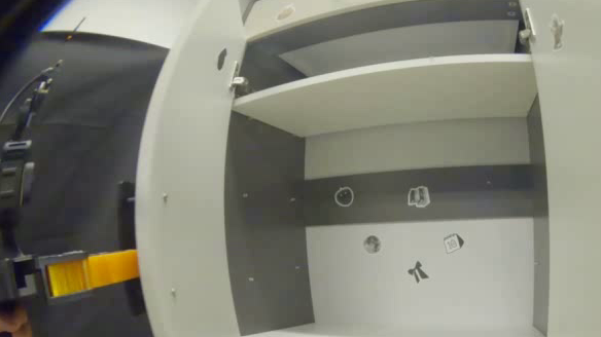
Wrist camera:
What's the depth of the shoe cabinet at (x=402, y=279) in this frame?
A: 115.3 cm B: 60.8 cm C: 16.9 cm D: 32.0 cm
B: 60.8 cm
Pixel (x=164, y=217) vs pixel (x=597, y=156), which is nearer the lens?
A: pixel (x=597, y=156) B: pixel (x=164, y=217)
A: pixel (x=597, y=156)
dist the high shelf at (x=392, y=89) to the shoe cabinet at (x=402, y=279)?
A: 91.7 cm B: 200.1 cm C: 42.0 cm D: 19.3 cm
C: 42.0 cm
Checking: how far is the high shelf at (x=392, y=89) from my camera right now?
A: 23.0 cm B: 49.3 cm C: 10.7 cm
B: 49.3 cm
